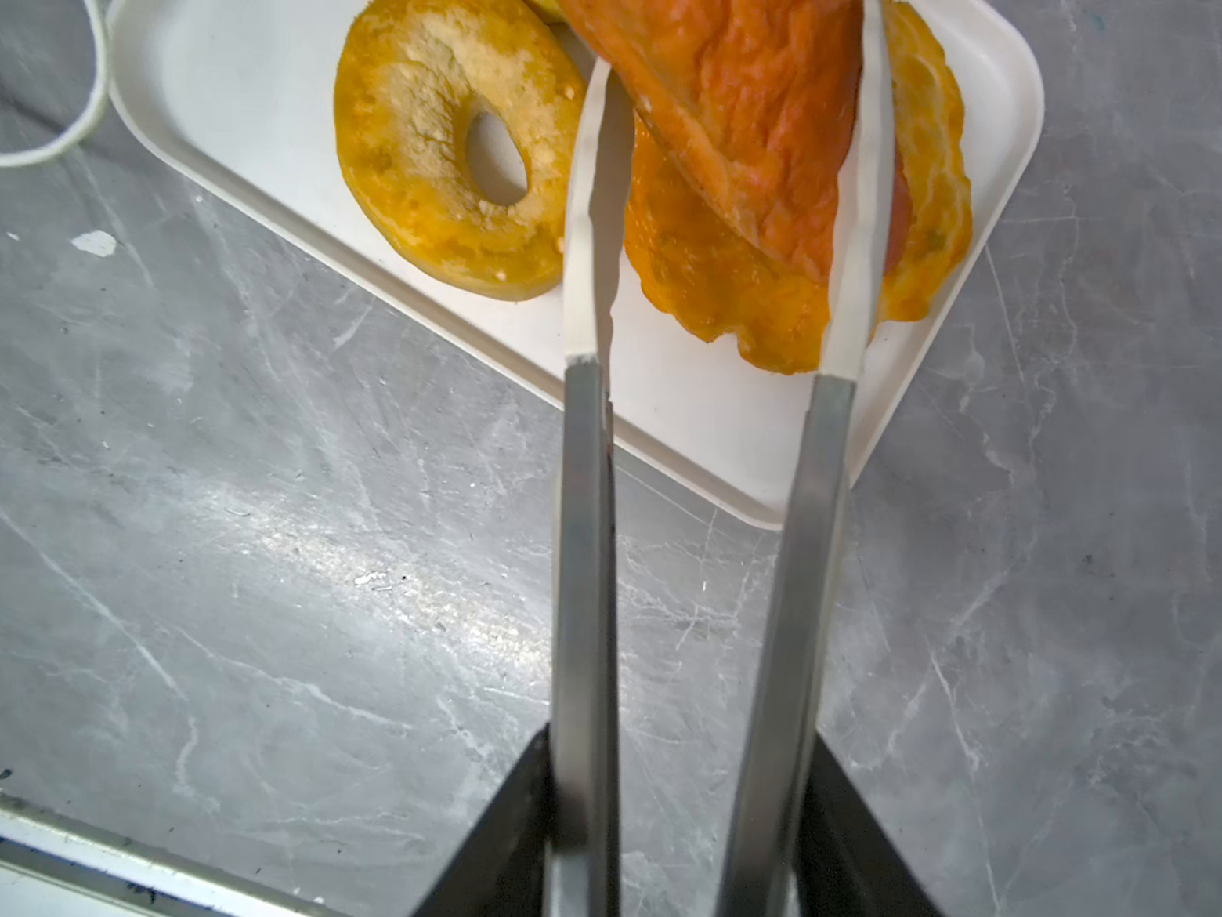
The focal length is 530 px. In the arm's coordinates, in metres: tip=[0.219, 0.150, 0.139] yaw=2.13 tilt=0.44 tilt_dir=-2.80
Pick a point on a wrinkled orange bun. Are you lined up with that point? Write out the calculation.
Wrinkled orange bun: pixel (714, 282)
Spot straight below the gripper: (634, 568)
Error right in the image: about 0.025 m
Error up in the image: about 0.100 m
Image right, in the arm's axes = (cos(yaw), sin(yaw)) = (cos(2.13), sin(2.13)) = (-0.531, 0.848)
Image up, in the arm's axes = (-sin(yaw), cos(yaw)) = (-0.848, -0.531)
Move = error right * image right + error up * image up = 0.025 * (-0.531, 0.848) + 0.100 * (-0.848, -0.531) = (-0.098, -0.032) m
Goal = tip + move = (0.219, 0.150) + (-0.098, -0.032) = (0.121, 0.118) m
Length of the move = sqrt((-0.098)^2 + (-0.032)^2) = 0.103 m
Lined up (within 0.02 m)? 0.103 >= 0.02, so no
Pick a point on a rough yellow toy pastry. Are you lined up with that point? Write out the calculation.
Rough yellow toy pastry: pixel (437, 60)
Spot straight below the gripper: (634, 568)
Error right in the image: about -0.064 m
Error up in the image: about 0.164 m
Image right, in the arm's axes = (cos(yaw), sin(yaw)) = (cos(2.13), sin(2.13)) = (-0.531, 0.848)
Image up, in the arm's axes = (-sin(yaw), cos(yaw)) = (-0.848, -0.531)
Move = error right * image right + error up * image up = -0.064 * (-0.531, 0.848) + 0.164 * (-0.848, -0.531) = (-0.105, -0.141) m
Goal = tip + move = (0.219, 0.150) + (-0.105, -0.141) = (0.114, 0.009) m
Length of the move = sqrt((-0.105)^2 + (-0.141)^2) = 0.176 m
Lined up (within 0.02 m)? 0.176 >= 0.02, so no
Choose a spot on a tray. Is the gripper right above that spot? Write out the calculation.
Tray: pixel (223, 70)
Spot straight below the gripper: (634, 568)
Error right in the image: about -0.148 m
Error up in the image: about 0.175 m
Image right, in the arm's axes = (cos(yaw), sin(yaw)) = (cos(2.13), sin(2.13)) = (-0.531, 0.848)
Image up, in the arm's axes = (-sin(yaw), cos(yaw)) = (-0.848, -0.531)
Move = error right * image right + error up * image up = -0.148 * (-0.531, 0.848) + 0.175 * (-0.848, -0.531) = (-0.070, -0.218) m
Goal = tip + move = (0.219, 0.150) + (-0.070, -0.218) = (0.149, -0.068) m
Length of the move = sqrt((-0.070)^2 + (-0.218)^2) = 0.229 m
Lined up (within 0.02 m)? 0.229 >= 0.02, so no
